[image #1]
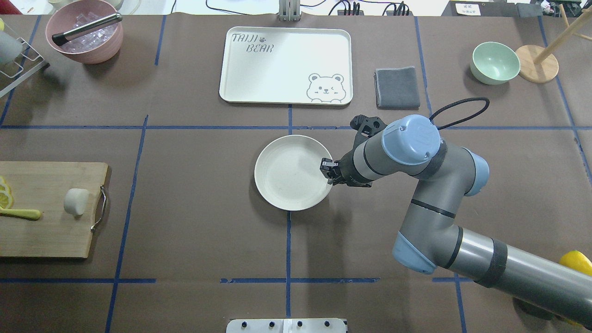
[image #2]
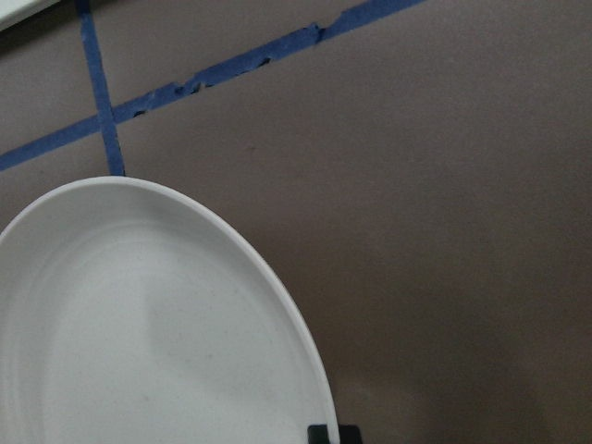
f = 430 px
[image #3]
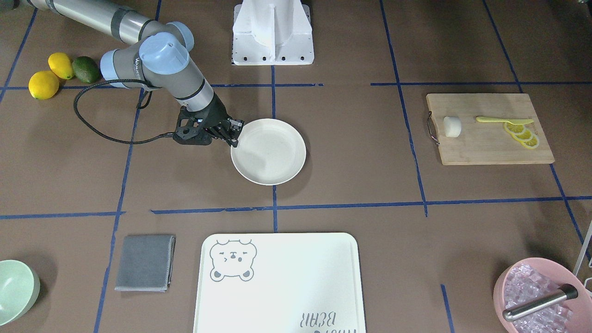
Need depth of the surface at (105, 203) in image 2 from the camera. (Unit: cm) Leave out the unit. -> 19.3
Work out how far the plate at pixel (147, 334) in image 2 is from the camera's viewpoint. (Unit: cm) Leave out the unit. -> 20.6
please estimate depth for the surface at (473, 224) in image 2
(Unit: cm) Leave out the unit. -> 17.6
